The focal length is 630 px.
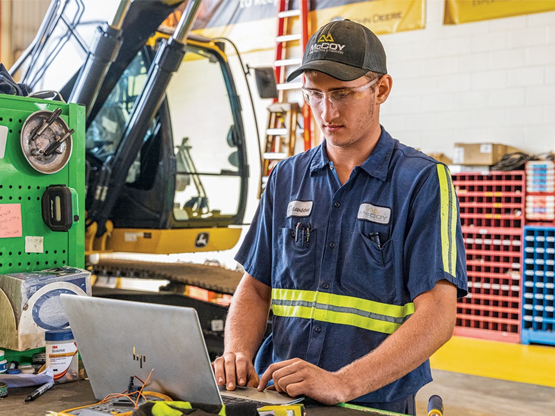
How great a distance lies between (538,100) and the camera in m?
6.46

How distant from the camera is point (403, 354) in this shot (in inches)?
63.8

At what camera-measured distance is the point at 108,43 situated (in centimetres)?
432

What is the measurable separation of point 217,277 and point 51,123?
3173mm

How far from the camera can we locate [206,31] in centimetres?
919

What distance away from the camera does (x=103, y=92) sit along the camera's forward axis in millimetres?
4811

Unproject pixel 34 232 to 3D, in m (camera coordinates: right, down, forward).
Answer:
(-0.79, 0.08, 2.05)

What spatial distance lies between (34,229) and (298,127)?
245 inches

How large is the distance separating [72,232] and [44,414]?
2.57 ft

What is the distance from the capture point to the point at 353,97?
1.80m

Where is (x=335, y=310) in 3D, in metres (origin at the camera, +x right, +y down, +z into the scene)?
(0.17, 0.29, 1.80)

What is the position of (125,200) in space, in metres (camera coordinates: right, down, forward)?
(-1.22, -0.06, 5.09)

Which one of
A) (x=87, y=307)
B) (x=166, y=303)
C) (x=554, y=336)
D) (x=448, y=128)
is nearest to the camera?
(x=87, y=307)

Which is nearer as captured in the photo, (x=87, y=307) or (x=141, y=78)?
(x=87, y=307)

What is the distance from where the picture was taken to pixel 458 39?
6990 mm

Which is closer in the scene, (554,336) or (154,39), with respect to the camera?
(154,39)

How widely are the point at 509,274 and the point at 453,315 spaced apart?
500 centimetres

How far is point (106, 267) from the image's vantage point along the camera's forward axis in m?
5.37

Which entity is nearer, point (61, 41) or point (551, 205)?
point (61, 41)

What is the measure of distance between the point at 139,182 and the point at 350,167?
11.2 ft

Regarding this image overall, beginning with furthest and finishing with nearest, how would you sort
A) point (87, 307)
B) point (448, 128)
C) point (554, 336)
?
1. point (448, 128)
2. point (554, 336)
3. point (87, 307)

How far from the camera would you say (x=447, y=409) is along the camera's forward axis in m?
4.17

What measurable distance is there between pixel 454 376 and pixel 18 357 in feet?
12.7
